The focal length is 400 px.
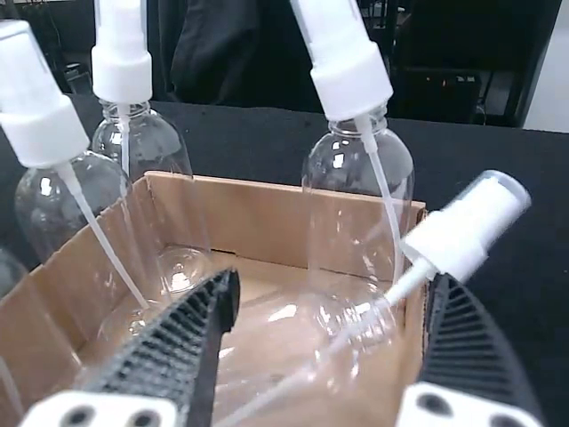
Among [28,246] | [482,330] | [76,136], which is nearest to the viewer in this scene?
[482,330]

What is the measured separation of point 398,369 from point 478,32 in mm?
1438

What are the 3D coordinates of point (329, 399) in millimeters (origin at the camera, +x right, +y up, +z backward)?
(21, -78, -167)

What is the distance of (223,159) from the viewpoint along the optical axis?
317 millimetres

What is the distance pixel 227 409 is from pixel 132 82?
5.41 inches

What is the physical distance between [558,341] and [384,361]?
7.8cm

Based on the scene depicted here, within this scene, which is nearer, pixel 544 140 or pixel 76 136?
pixel 76 136

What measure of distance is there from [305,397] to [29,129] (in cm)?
14.3

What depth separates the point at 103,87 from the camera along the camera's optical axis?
15.9cm

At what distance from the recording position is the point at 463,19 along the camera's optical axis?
50.45 inches

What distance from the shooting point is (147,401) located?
76 millimetres

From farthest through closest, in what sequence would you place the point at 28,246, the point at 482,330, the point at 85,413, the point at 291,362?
the point at 28,246 > the point at 291,362 > the point at 482,330 > the point at 85,413

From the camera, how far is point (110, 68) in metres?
0.154

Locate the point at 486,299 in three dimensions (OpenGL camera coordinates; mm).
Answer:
(102, -44, -199)

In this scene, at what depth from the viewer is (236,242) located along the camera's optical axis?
0.233 metres

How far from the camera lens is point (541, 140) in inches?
11.99

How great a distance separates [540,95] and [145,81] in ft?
5.310

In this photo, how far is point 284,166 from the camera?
302mm

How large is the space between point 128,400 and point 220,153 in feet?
0.860

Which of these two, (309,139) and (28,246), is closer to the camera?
(28,246)

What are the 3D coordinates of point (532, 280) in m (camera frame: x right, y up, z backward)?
(0.129, -0.036, -0.205)

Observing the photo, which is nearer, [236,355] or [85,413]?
[85,413]

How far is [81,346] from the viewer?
0.644 feet
